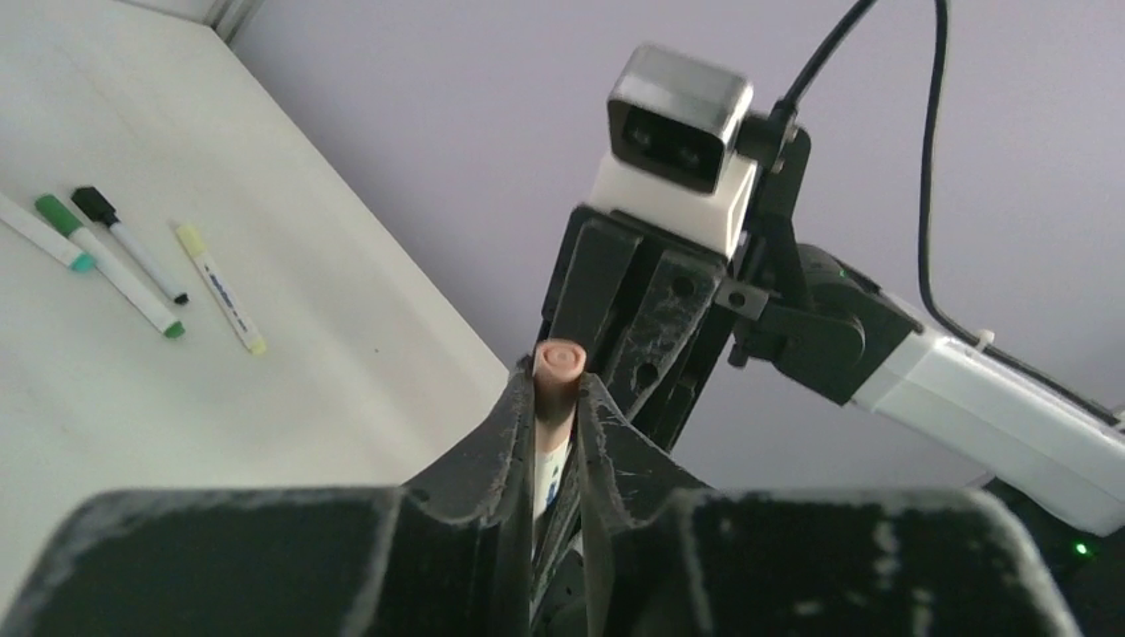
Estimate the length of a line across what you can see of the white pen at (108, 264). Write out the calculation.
Actual span ≈ 12.1 cm
Opposite edges: (41, 198), (180, 335)
Span in pixels = √((180 - 41)² + (335 - 198)²) = 195 px
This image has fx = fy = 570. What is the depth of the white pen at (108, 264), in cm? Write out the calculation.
Distance from the camera = focal length × actual span / span in pixels = 570 × 12.1 / 195 = 35.4 cm
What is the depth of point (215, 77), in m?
0.619
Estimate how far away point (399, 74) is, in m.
0.686
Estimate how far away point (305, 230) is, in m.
0.565
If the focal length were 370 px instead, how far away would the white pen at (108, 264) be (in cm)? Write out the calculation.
Distance from the camera = focal length × actual span / span in pixels = 370 × 12.1 / 195 = 23.0 cm
